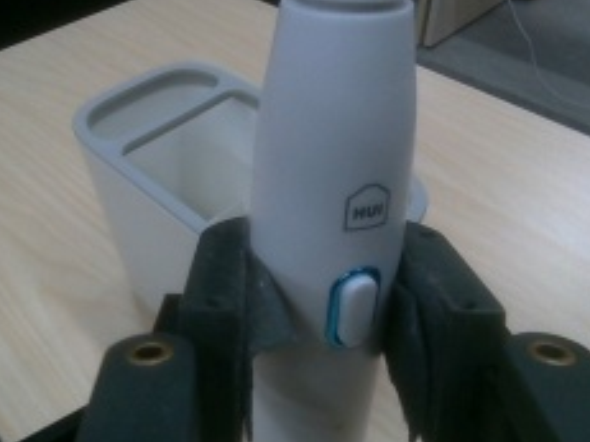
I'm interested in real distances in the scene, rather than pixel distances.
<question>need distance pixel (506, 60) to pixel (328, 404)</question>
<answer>around 76.9 inches</answer>
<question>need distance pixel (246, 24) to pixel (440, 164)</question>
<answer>around 10.1 inches</answer>
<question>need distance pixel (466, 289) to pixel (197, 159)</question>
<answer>around 8.9 inches</answer>
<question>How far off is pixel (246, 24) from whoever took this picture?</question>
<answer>around 21.3 inches</answer>
